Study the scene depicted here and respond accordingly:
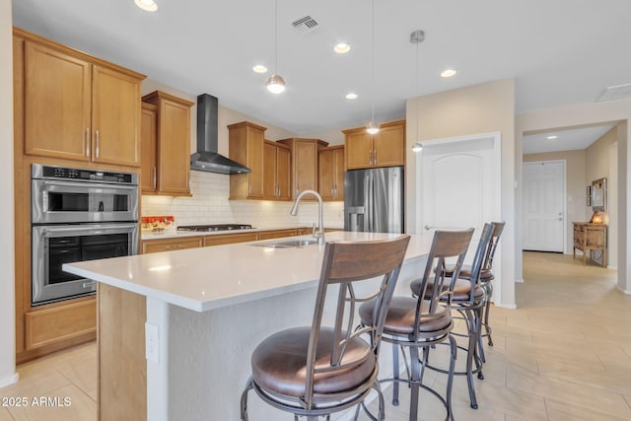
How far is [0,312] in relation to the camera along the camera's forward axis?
1.95 m

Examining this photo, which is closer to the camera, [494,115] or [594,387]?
[594,387]

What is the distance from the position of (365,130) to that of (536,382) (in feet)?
12.0

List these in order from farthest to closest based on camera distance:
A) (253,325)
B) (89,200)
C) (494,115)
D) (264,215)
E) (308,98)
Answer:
1. (264,215)
2. (308,98)
3. (494,115)
4. (89,200)
5. (253,325)

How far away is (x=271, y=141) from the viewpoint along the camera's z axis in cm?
509

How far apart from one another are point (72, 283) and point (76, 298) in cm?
14

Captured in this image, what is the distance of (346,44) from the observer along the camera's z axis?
9.44 feet

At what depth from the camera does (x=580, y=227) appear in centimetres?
663

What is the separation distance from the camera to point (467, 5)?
234 cm

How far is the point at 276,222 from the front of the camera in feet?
18.6

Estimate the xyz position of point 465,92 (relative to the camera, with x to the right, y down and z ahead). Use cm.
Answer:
(188, -148, 381)

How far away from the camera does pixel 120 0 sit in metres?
2.27

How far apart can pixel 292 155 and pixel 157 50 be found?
2.79 m

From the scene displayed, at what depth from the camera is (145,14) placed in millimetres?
2439

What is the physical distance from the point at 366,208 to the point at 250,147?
1963 millimetres

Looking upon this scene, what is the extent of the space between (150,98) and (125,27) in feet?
3.23

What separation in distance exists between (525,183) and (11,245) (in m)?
9.93

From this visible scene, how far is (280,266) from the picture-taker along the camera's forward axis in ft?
4.21

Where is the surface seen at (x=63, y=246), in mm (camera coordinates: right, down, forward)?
(-2014, 292, 2439)

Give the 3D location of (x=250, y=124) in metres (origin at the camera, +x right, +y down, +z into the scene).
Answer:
(-0.96, -1.28, 4.55)

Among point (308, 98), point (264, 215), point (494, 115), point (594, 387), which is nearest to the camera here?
point (594, 387)

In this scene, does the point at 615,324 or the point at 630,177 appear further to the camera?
the point at 630,177

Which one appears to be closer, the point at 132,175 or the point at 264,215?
the point at 132,175
